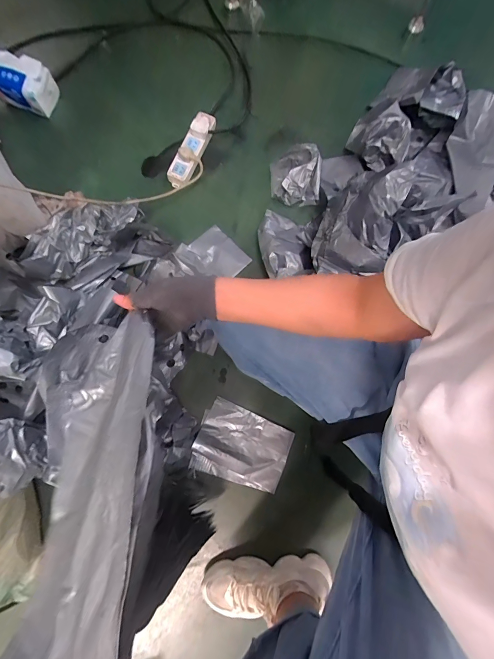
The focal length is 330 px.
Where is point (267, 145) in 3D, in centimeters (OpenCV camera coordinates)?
(6.2, -56.6, 100.6)

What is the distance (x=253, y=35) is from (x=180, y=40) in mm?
223

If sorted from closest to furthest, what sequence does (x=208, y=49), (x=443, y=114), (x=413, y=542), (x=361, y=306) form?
(x=413, y=542) < (x=361, y=306) < (x=443, y=114) < (x=208, y=49)

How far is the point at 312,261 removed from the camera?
0.779m

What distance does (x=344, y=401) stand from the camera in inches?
20.51

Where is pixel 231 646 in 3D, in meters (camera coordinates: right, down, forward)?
(-0.032, 0.667, 0.689)

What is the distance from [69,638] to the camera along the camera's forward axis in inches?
11.52

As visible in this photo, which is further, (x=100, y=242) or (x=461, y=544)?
(x=100, y=242)

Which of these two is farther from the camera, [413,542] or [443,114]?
[443,114]

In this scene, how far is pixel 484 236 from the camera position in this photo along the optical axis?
0.242 meters

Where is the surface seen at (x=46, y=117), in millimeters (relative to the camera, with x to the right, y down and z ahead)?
(-563, -595, 920)

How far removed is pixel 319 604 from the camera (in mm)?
619

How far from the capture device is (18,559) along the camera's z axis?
2.191 feet

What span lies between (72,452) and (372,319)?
409 mm

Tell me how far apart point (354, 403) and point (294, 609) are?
423 mm

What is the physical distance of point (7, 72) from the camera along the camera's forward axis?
831mm

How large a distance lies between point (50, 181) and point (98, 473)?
2.948 feet

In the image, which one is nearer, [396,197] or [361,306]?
[361,306]

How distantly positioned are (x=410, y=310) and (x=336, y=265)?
455 mm

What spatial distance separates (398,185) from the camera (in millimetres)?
673

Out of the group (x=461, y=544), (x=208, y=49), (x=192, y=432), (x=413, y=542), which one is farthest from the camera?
(x=208, y=49)

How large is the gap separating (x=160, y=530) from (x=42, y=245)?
0.643 metres

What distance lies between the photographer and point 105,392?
1.425 ft
